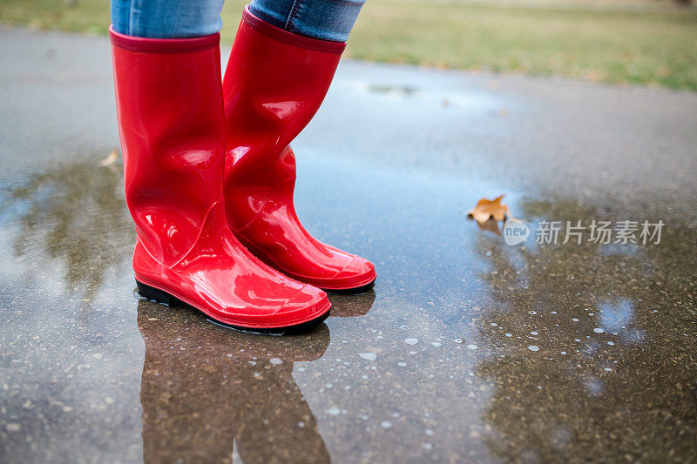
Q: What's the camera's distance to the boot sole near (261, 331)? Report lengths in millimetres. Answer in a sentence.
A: Measured from the camera, the boot sole near (261, 331) is 1146mm away.
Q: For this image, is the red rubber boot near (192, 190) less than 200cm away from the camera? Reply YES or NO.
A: YES
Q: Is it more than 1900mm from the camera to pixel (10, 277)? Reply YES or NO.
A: NO
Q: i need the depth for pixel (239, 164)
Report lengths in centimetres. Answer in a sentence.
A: Pixel (239, 164) appears at a camera distance of 122.5cm.
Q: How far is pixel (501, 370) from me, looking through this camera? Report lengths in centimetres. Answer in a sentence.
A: Pixel (501, 370) has a depth from the camera of 111.3cm.
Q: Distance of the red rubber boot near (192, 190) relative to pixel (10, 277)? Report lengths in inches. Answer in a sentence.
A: Measured in 3D, the distance from pixel (10, 277) to the red rubber boot near (192, 190) is 12.3in.
